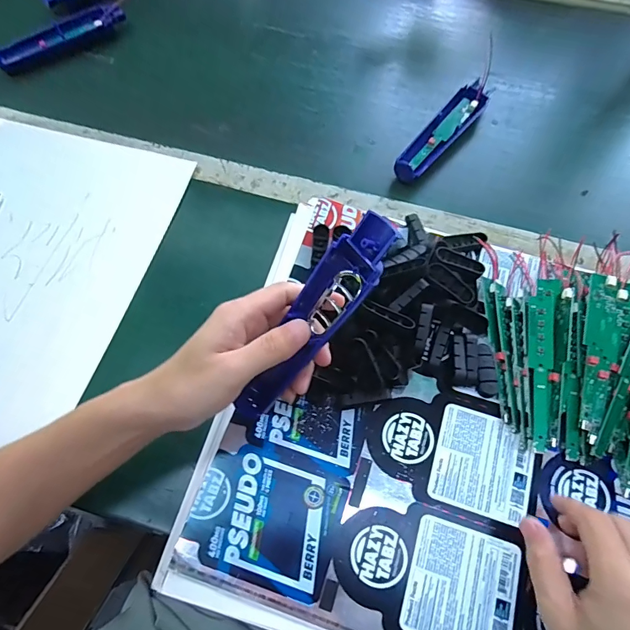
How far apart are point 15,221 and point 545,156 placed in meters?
0.608

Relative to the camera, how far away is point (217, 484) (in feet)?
1.024

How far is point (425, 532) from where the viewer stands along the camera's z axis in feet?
0.982

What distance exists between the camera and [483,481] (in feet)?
1.045

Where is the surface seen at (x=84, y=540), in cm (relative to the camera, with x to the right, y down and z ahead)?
(-34.9, 34.3, 56.6)

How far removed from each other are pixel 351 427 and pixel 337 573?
11.3cm

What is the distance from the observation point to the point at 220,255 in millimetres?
420

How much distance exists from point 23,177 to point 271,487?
43.6 cm

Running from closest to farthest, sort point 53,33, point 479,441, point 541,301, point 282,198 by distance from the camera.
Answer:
point 479,441
point 541,301
point 282,198
point 53,33

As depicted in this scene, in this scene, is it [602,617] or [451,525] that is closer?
[602,617]

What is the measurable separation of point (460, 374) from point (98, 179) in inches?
16.90

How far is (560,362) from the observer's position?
0.346m

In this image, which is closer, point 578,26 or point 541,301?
point 541,301

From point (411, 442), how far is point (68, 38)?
664 mm

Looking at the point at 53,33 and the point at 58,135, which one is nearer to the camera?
the point at 58,135

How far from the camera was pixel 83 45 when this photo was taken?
0.579 meters

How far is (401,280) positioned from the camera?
367 millimetres

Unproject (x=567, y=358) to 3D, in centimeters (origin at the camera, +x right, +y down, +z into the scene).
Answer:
(21.8, 4.0, 35.0)

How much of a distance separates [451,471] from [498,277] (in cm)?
19.5

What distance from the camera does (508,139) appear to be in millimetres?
522

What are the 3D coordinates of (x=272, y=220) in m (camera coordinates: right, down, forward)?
(-0.046, -0.098, 0.446)

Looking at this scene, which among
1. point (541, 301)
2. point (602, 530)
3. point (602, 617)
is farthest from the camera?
point (541, 301)

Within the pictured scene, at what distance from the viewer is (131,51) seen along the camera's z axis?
0.578 m
